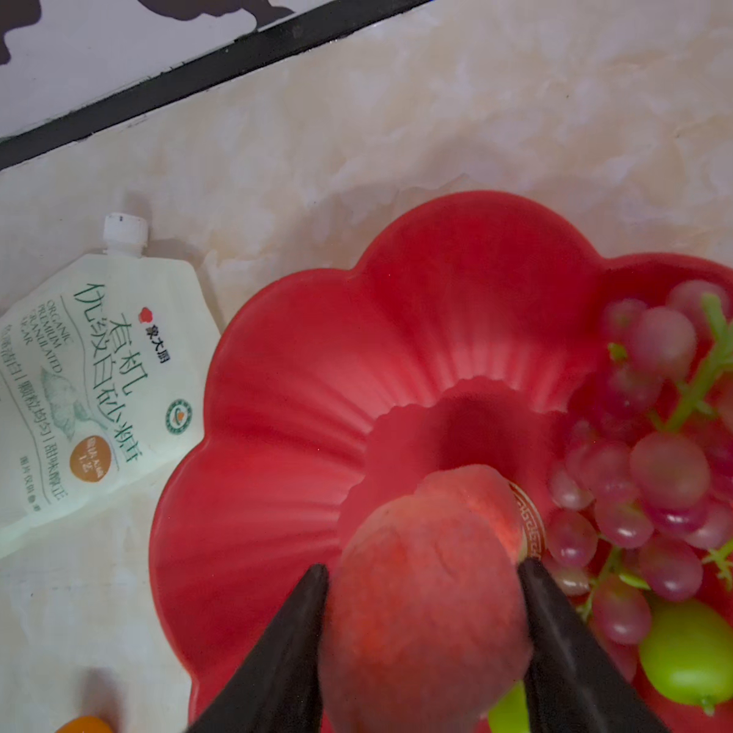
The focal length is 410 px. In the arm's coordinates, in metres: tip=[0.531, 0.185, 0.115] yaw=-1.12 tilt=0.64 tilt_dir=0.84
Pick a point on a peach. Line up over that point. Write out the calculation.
Peach: pixel (425, 650)
Where the gripper would land: (419, 583)
Offset right in the picture ≈ 0.007 m
Offset up in the picture ≈ -0.001 m
Picture right, in the arm's axes = (cos(yaw), sin(yaw)) = (cos(-1.12), sin(-1.12)) = (0.436, -0.900)
Picture up, in the arm's axes = (-sin(yaw), cos(yaw)) = (0.900, 0.436)
Move = offset right · picture right + offset up · picture up = 0.007 · (0.436, -0.900) + (-0.001) · (0.900, 0.436) = (0.002, -0.007) m
New position = tip + move = (0.531, 0.185) + (0.002, -0.007) = (0.533, 0.178) m
Length of the move = √(0.002² + (-0.007)²) = 0.007 m
Lined up before moving (within 0.02 m)? 0.007 < 0.02, so yes
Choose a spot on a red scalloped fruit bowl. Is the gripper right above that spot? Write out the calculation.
Red scalloped fruit bowl: pixel (409, 364)
Where the gripper would land: (419, 583)
Offset right in the picture ≈ -0.028 m
Offset up in the picture ≈ 0.055 m
Picture right, in the arm's axes = (cos(yaw), sin(yaw)) = (cos(-1.12), sin(-1.12)) = (0.436, -0.900)
Picture up, in the arm's axes = (-sin(yaw), cos(yaw)) = (0.900, 0.436)
Move = offset right · picture right + offset up · picture up = -0.028 · (0.436, -0.900) + 0.055 · (0.900, 0.436) = (0.037, 0.049) m
New position = tip + move = (0.531, 0.185) + (0.037, 0.049) = (0.568, 0.234) m
Length of the move = √(0.037² + 0.049²) = 0.061 m
Lined up (within 0.02 m)? 0.061 ≥ 0.02, so no
